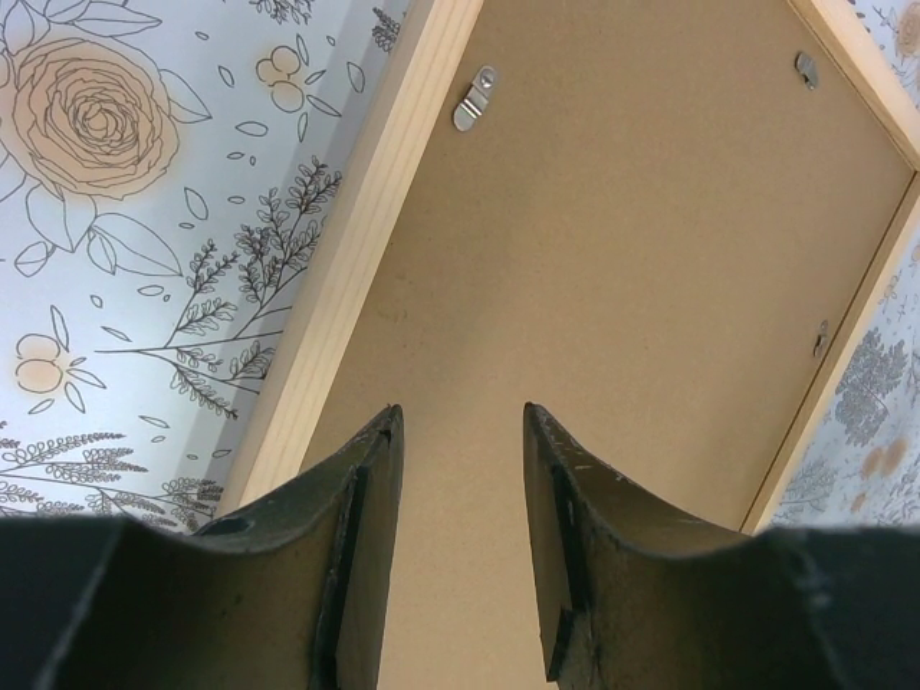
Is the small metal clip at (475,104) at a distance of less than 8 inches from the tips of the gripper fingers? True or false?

True

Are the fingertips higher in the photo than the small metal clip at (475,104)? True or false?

False

